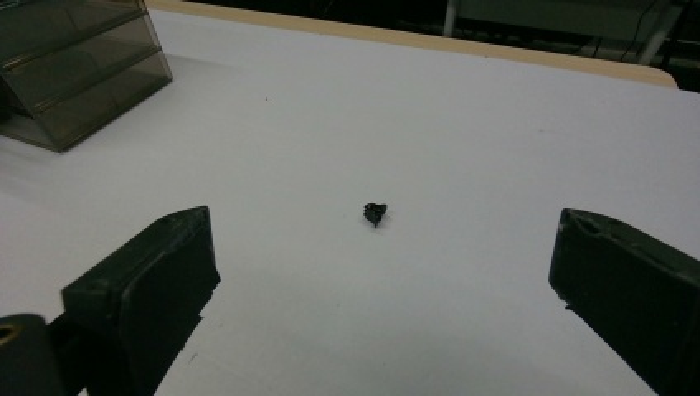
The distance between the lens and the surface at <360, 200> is 242 mm.
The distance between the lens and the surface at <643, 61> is 1179 mm.
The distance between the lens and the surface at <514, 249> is 210 mm.
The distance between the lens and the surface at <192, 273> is 75 mm.
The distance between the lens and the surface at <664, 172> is 253 mm.
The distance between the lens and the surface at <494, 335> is 175 mm.
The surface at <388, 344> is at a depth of 174 mm.
